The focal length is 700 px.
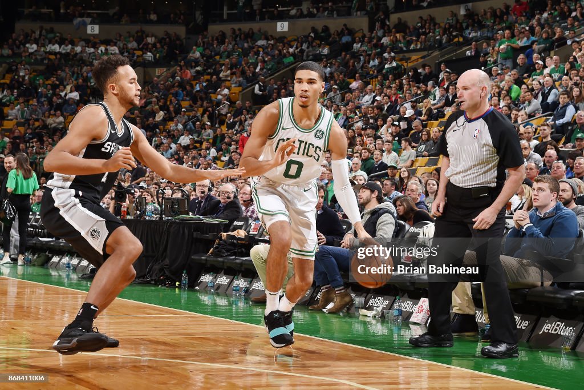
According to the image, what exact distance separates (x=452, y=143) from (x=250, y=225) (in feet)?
15.1

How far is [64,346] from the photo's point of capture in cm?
395

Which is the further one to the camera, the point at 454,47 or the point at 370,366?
the point at 454,47

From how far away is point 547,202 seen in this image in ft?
19.3

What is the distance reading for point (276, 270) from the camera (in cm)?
506

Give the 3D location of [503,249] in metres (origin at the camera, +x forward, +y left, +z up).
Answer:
(6.24, -1.88, -0.48)

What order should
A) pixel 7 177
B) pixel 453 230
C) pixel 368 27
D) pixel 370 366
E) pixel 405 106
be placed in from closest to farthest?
pixel 370 366, pixel 453 230, pixel 7 177, pixel 405 106, pixel 368 27

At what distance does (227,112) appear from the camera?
24.8m

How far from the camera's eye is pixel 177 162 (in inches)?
830

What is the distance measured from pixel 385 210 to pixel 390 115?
400 inches

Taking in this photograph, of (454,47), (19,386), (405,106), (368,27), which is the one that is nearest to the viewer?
(19,386)

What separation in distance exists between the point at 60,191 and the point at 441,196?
2.86m

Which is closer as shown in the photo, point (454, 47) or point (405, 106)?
point (405, 106)

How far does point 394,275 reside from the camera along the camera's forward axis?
7125mm

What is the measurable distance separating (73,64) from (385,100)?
56.9 feet

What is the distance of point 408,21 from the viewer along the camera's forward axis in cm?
2611

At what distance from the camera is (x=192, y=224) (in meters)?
10.1

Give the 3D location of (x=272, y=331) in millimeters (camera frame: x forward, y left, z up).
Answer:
(4930, 138, -953)

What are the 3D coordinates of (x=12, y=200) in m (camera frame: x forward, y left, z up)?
(12.92, 5.13, -0.10)

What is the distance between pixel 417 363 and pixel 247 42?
26290 millimetres

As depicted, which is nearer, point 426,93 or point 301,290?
point 301,290

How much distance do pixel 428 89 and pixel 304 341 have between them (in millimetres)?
13603

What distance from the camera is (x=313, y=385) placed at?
3.88 meters
